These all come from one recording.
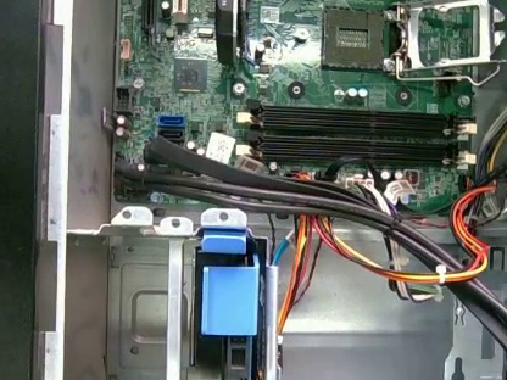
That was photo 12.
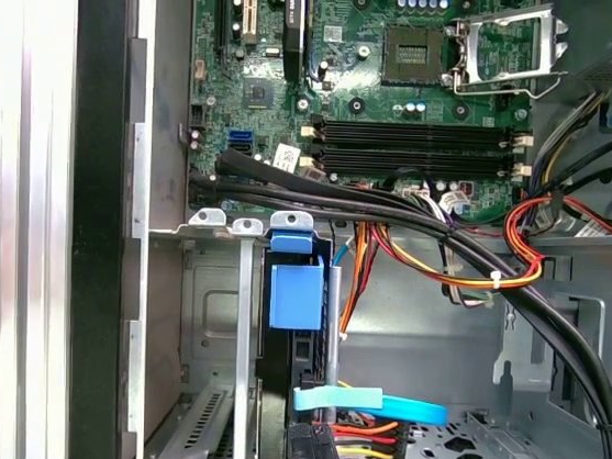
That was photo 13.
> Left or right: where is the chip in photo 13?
right
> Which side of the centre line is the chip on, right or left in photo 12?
right
